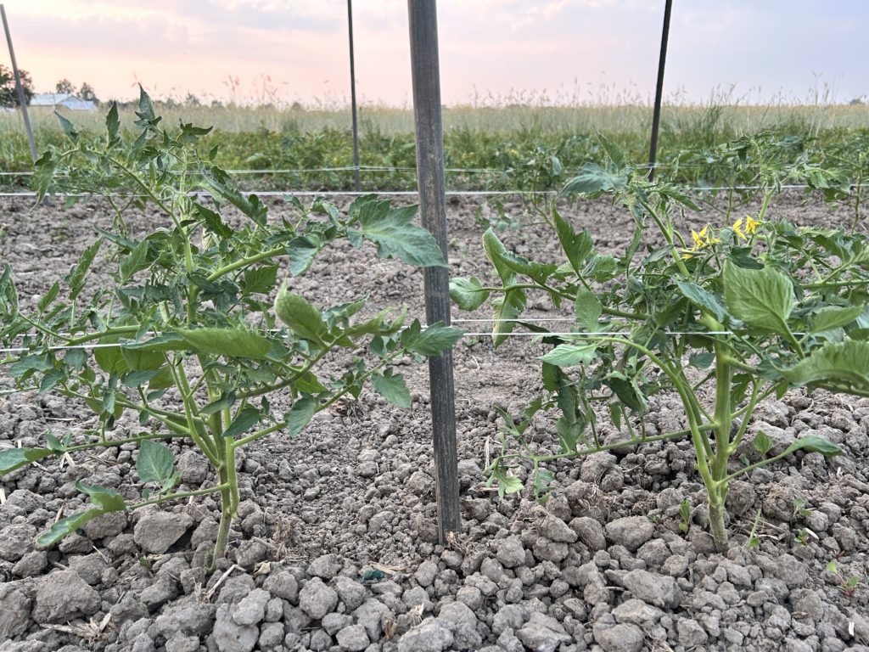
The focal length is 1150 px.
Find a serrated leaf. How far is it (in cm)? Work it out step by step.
Pixel: (227, 342)
Opposite edges: (178, 334), (270, 348)
Apparent size = √((270 − 178)² + (348 − 334)²) = 93 px
Real size ≈ 8.5 cm
Distance = focal length × real size / apparent size = 1150 × 8.5 / 93 = 105.1 cm
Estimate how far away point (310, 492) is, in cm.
146.8
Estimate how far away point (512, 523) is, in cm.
136.9
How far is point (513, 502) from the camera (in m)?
1.421
